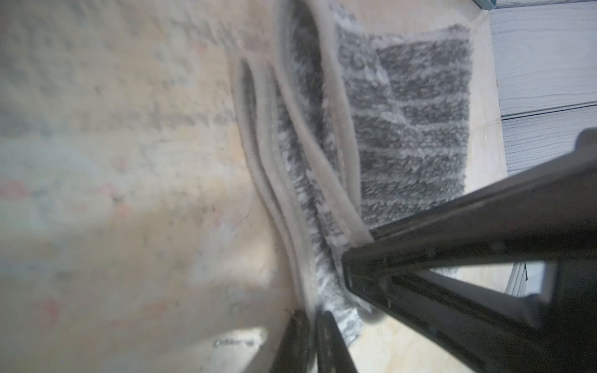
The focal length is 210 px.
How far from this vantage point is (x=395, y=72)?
0.10 meters

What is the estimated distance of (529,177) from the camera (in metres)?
0.06

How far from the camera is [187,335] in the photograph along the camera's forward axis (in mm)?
68

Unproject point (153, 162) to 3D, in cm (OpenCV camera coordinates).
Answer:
(-4.6, -0.9, 6.4)

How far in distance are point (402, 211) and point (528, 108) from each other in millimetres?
560

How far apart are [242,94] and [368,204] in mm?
68

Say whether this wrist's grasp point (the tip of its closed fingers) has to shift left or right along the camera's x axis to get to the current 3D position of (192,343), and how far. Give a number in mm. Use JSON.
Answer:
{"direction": "left", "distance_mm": 37}

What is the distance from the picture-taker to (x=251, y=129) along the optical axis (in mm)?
76

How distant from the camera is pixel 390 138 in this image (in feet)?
0.30

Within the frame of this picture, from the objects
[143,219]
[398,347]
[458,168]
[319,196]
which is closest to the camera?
[143,219]

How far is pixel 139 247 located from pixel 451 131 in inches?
5.43

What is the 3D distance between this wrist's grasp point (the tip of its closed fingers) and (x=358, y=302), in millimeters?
27

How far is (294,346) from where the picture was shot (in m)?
0.07

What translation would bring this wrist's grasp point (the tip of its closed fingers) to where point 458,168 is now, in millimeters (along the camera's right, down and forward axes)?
(82, -63, 15)

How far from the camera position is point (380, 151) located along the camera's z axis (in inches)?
3.62

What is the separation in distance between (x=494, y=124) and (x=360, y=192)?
1.490 ft

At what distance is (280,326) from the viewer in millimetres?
89

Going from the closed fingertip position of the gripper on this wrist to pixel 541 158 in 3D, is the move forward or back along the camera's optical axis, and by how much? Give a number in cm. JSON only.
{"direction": "forward", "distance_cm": 34.7}

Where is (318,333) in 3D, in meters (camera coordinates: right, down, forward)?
(0.006, 0.049, 0.077)

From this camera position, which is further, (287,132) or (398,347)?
(398,347)

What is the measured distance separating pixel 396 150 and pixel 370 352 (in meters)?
0.11

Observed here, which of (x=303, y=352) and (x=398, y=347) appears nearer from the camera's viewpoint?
(x=303, y=352)

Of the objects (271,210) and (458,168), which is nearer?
(271,210)

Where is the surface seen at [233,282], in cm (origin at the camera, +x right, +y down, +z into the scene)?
(-2.6, 3.1, 7.8)

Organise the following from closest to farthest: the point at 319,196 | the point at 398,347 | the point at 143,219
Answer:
the point at 143,219
the point at 319,196
the point at 398,347

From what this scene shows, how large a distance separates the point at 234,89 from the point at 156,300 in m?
0.07

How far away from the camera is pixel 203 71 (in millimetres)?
74
